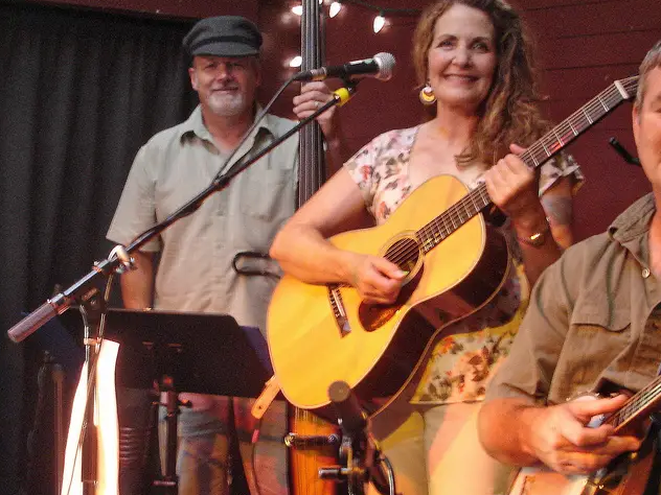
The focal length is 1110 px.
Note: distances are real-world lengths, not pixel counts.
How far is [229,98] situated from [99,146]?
115cm

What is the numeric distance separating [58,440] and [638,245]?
253 cm

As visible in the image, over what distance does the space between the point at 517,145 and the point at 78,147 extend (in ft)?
8.22

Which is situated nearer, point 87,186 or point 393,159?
point 393,159

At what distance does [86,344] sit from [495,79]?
1.30 metres

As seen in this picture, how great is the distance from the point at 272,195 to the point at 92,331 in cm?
126

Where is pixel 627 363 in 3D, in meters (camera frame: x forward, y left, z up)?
(2.06, -0.55, -0.22)

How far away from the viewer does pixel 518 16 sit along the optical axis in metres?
3.13

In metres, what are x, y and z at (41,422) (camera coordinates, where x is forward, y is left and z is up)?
(4.47, 1.17, -0.71)

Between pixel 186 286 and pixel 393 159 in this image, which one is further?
pixel 186 286

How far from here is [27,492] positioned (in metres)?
4.43

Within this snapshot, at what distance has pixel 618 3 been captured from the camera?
159 inches

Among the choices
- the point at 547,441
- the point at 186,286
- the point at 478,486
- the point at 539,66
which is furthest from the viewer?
the point at 186,286

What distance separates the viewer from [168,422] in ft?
10.2

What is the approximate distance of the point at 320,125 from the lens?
3559 millimetres

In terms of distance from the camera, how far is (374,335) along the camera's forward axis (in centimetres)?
294

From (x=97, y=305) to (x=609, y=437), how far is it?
4.66 ft

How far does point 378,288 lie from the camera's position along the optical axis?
9.58ft

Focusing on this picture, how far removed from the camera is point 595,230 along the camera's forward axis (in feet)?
13.3

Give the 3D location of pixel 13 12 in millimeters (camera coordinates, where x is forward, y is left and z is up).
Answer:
(4638, 1319, 979)

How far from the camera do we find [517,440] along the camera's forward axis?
210cm

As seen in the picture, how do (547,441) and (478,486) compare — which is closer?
(547,441)

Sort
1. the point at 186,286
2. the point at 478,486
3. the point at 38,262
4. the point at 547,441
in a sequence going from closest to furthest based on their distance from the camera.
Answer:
the point at 547,441 < the point at 478,486 < the point at 186,286 < the point at 38,262
